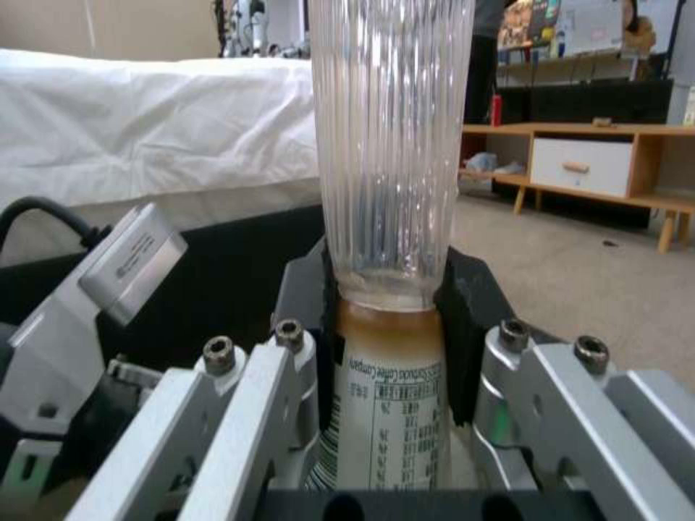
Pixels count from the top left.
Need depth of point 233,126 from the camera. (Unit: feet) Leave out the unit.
2.0
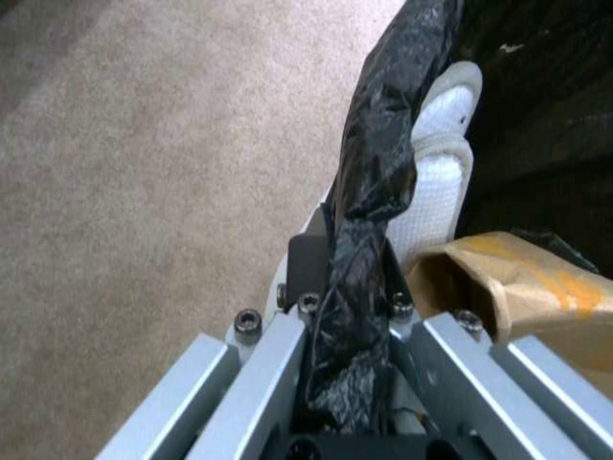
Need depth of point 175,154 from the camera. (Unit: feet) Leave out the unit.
1.8
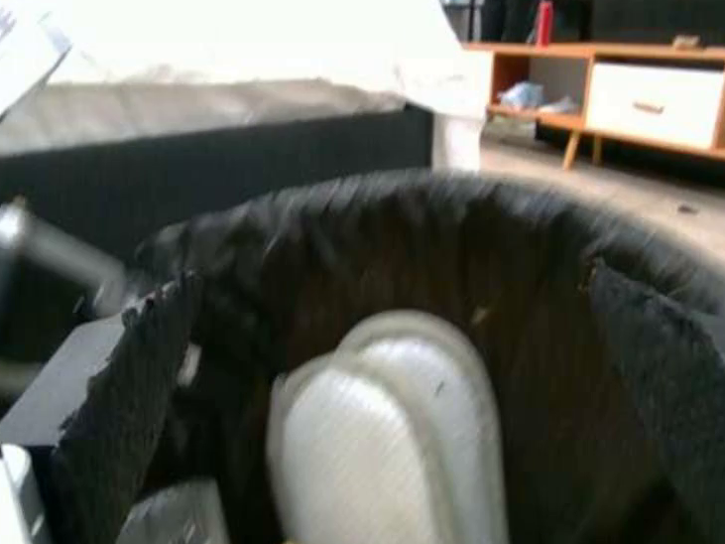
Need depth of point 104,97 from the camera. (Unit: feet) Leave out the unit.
1.9
